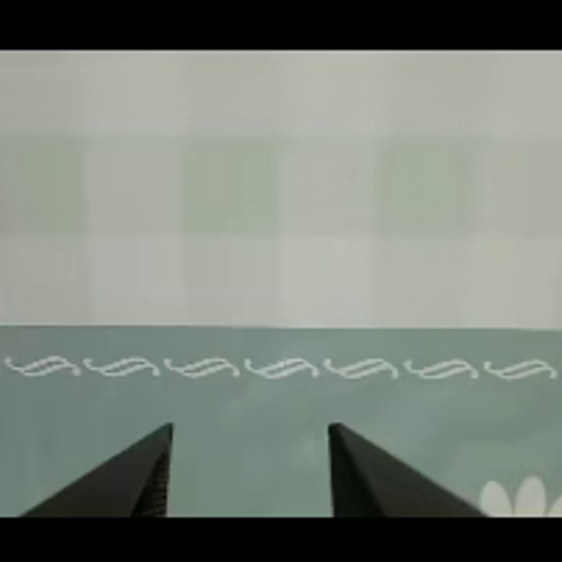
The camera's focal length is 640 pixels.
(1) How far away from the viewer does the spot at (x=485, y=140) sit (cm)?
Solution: Estimated at 27.6 centimetres.
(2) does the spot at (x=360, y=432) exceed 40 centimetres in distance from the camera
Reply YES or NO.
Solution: NO
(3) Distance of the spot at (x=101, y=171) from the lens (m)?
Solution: Around 0.269 metres.
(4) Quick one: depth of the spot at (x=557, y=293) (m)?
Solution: Depth: 0.294 metres.
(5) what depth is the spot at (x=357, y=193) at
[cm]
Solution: 27.8 centimetres from the camera.
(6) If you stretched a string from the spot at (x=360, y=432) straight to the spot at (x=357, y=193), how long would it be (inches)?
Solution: It comes to 4.5 inches.
